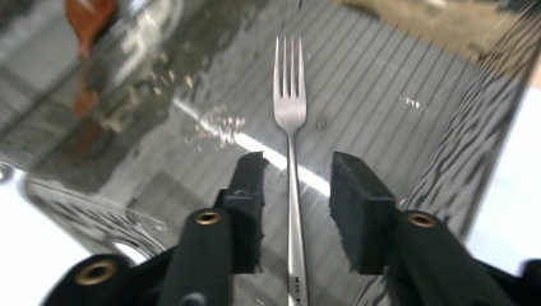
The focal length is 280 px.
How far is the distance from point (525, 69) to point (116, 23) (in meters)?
0.29

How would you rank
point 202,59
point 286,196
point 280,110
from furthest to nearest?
point 202,59, point 280,110, point 286,196

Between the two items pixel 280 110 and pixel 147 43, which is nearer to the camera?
pixel 280 110

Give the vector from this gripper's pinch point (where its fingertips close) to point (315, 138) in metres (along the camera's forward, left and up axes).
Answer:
(0.082, -0.023, 0.017)

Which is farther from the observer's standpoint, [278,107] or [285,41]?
[285,41]

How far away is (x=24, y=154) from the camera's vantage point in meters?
0.20

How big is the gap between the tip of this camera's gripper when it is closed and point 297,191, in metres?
0.07

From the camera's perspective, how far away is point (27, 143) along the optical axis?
0.20 m

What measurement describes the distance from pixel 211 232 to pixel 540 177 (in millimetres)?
216

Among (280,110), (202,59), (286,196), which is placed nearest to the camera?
(286,196)

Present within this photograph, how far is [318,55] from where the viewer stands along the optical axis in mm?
220

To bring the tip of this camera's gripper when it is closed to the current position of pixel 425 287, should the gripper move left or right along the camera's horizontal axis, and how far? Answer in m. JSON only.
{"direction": "right", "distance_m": 0.020}

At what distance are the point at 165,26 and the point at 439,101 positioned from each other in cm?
22.9

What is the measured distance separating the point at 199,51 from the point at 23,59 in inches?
5.88

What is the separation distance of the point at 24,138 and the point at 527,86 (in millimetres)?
308

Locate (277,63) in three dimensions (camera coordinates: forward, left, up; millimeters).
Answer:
(219, -6, 71)

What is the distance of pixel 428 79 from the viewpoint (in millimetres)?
208

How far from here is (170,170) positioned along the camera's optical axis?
0.19m

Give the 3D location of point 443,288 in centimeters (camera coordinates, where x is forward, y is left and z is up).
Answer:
(4.7, -3.0, -2.3)

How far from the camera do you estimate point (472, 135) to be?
14.5 centimetres

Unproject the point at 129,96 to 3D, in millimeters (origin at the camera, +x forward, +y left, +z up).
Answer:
(213, 108, 44)

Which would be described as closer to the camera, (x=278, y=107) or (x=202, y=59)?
(x=278, y=107)

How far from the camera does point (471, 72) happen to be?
209 mm

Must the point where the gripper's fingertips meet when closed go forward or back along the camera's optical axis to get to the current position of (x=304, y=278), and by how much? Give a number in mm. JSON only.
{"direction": "forward", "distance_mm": 48}

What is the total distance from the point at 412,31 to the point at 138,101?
225 mm

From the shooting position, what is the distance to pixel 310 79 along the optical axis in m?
0.21

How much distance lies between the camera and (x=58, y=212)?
7.16 inches
